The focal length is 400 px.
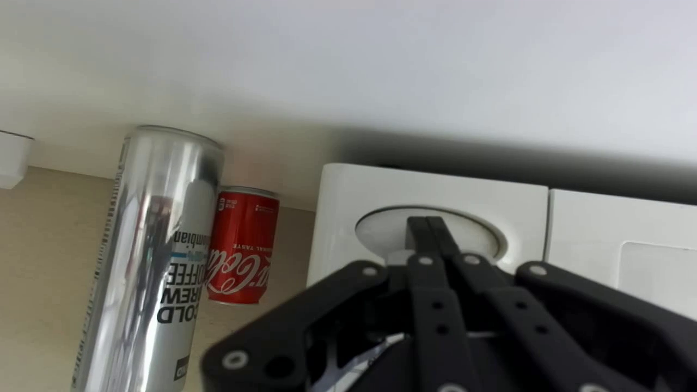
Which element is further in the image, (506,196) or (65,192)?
(65,192)

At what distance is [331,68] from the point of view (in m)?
0.126

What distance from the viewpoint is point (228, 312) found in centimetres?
51.6

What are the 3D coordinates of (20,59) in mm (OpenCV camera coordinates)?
(-125, -52, 151)

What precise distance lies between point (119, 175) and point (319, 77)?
14.4 centimetres

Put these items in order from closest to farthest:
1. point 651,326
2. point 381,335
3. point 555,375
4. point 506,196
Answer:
point 555,375 < point 651,326 < point 381,335 < point 506,196

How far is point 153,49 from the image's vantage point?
0.128m

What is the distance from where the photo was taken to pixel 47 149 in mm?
344

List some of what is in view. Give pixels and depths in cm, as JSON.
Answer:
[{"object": "oval button", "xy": [381, 231], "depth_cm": 18.6}]

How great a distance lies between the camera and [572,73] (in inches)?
4.39

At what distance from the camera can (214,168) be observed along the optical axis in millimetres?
245

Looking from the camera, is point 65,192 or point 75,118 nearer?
point 75,118

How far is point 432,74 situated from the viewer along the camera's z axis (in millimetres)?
122

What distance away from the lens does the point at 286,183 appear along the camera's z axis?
360 mm

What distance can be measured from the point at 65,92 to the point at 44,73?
20 millimetres

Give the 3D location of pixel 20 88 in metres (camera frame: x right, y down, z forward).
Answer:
(-0.154, -0.051, 0.186)

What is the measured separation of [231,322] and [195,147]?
35.2 centimetres

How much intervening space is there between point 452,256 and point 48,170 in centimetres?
51.8
